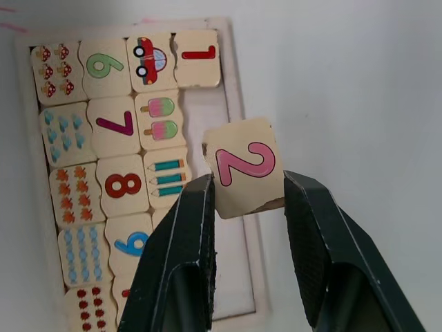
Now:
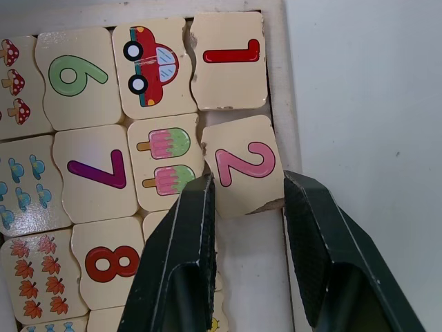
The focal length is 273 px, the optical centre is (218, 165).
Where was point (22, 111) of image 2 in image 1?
[69, 86]
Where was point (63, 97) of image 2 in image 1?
[95, 78]
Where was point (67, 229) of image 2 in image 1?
[94, 163]
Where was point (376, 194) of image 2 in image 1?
[294, 141]
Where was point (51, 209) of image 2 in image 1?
[84, 148]
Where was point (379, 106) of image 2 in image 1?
[292, 86]
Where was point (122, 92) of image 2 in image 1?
[132, 76]
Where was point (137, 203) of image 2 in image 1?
[140, 145]
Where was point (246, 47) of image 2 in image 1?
[207, 50]
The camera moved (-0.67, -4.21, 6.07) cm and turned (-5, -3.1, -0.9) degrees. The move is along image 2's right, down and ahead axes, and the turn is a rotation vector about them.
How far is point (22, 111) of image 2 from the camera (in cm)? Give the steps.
In image 1: (69, 86)
Lens distortion: small
With the camera's turn undone = (69, 86) rotated by (5, 3.1, 0.9) degrees = (85, 60)
Shift in x = 85 - 22 = 63 px
Pixels from centre = 85 - 218 = -133 px
Depth = (focal length × move right - pixels from centre × move ahead) / shift = (273 × (-0.67) - (-133) × 6.07) / 63 = (-182.91 - (-807.31)) / 63 = 624.4 / 63 = 9.9 cm
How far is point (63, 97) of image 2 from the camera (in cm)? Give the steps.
In image 1: (95, 78)
Lens distortion: small
With the camera's turn undone = (95, 78) rotated by (5, 3.1, 0.9) degrees = (110, 51)
Shift in x = 110 - 63 = 47 px
Pixels from centre = 110 - 218 = -108 px
Depth = (focal length × move right - pixels from centre × move ahead) / shift = (273 × (-0.67) - (-108) × 6.07) / 47 = (-182.91 - (-655.56)) / 47 = 472.65 / 47 = 10.1 cm
